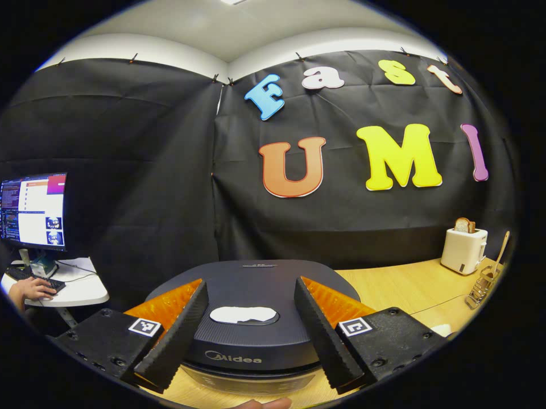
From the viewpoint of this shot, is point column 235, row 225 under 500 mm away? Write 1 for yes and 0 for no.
0
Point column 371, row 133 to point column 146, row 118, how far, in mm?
1012 mm
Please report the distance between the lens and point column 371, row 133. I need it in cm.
58 cm
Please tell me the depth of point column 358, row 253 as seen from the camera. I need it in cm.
62 cm
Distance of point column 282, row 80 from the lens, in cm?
77 cm
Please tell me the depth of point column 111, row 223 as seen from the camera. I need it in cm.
58 cm
